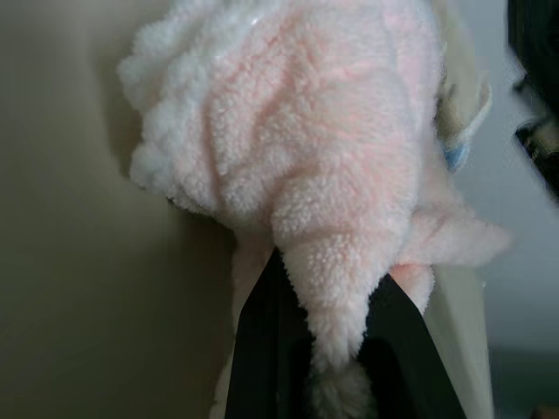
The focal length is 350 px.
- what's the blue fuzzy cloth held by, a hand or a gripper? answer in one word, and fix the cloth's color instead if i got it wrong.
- pink
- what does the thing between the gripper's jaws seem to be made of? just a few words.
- soft, fluffy fabric
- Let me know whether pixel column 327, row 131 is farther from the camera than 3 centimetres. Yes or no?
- yes
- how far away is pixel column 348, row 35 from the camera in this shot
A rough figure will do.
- around 7 centimetres
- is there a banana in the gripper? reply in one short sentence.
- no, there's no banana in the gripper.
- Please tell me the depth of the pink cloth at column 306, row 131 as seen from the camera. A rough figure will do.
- around 7 centimetres
